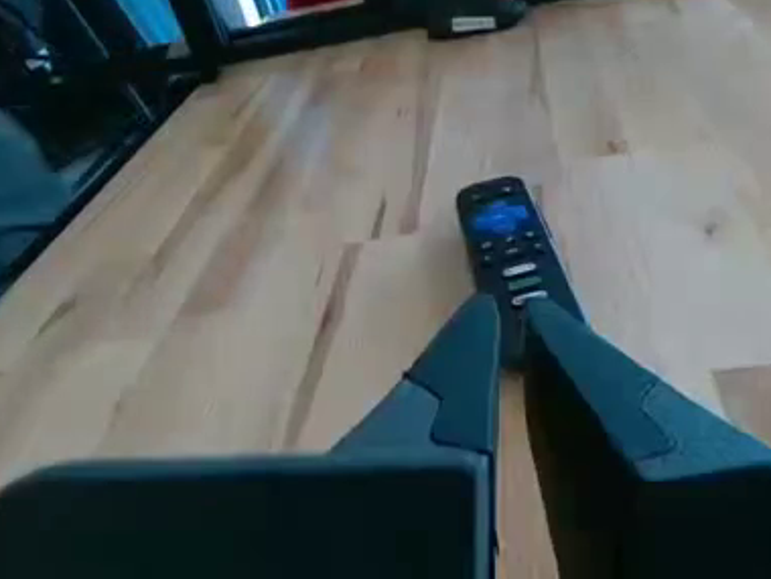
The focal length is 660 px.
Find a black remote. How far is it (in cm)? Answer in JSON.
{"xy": [516, 267], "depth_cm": 30.6}
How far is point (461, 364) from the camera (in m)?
0.078
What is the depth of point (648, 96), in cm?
46.3
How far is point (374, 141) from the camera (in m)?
0.495
